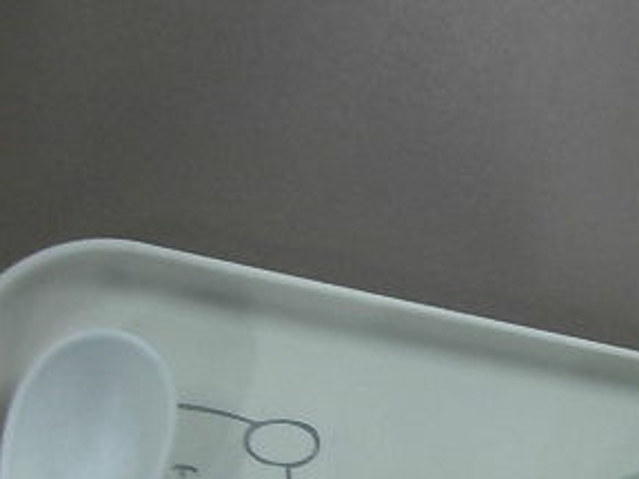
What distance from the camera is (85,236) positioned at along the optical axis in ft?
0.854

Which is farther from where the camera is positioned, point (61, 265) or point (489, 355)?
point (489, 355)

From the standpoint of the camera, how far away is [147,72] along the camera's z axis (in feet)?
0.879

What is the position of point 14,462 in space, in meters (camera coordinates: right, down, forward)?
(-0.068, 0.050, 0.239)

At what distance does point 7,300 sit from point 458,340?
0.113m

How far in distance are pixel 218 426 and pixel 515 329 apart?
0.083 metres

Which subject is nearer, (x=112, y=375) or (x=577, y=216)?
(x=112, y=375)

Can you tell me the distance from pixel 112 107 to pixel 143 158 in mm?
14

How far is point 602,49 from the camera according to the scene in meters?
0.301

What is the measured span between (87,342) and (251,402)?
0.047m

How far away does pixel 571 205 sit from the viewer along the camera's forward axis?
294 millimetres

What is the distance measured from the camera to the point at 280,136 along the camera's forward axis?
0.901 ft

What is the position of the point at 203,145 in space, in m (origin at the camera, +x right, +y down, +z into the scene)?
(-0.029, -0.023, 0.269)

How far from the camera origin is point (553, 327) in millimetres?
289

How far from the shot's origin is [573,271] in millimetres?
292

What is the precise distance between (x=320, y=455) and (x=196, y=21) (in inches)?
4.50

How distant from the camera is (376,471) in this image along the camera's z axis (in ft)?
0.889

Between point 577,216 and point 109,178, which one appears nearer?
point 109,178

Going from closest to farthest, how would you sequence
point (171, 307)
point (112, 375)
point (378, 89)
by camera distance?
point (112, 375) → point (171, 307) → point (378, 89)

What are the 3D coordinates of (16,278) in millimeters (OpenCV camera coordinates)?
(-68, 9, 246)

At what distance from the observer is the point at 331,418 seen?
0.884ft

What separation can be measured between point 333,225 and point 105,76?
0.066 metres

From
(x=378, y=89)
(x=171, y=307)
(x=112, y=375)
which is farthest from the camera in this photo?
(x=378, y=89)
